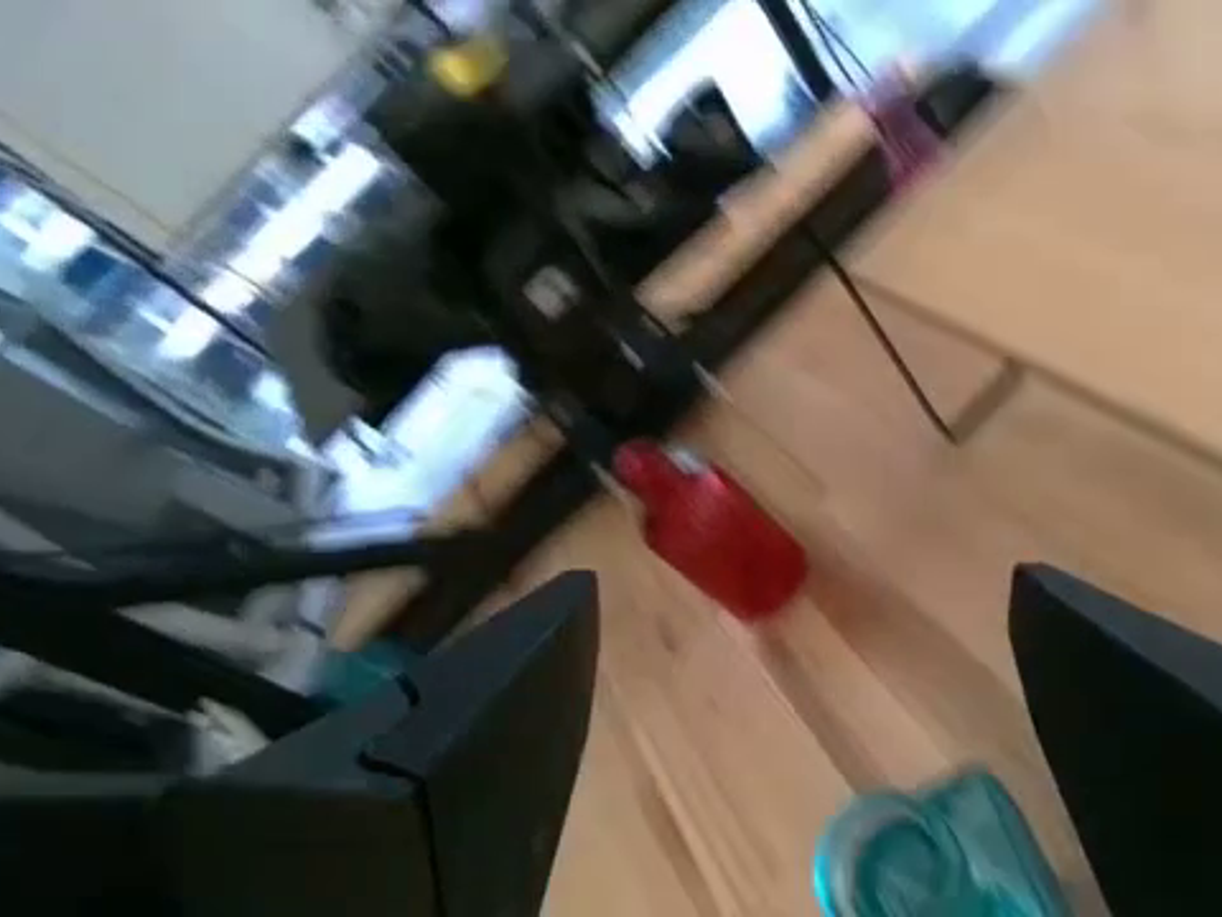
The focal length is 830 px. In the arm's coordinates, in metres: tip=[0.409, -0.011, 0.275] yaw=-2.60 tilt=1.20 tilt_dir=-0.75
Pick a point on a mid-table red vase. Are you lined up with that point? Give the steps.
Mid-table red vase: at (714, 538)
Where the gripper would land if lowered straight down: (1116, 877)
Gap right in the image ≈ -0.161 m
Gap up in the image ≈ 0.208 m
Image right, in the arm's axes = (cos(yaw), sin(yaw)) = (cos(-2.60), sin(-2.60)) = (-0.857, -0.516)
Image up, in the arm's axes = (-sin(yaw), cos(yaw)) = (0.516, -0.857)
Move = gap right × image right + gap up × image up = -0.161 × (-0.857, -0.516) + 0.208 × (0.516, -0.857) = (0.245, -0.095) m
New position = tip + move = (0.409, -0.011) + (0.245, -0.095) = (0.654, -0.106) m
Distance to move = √(0.245² + (-0.095)²) = 0.263 m
Lined up (within 0.02 m)? 0.263 ≥ 0.02, so no
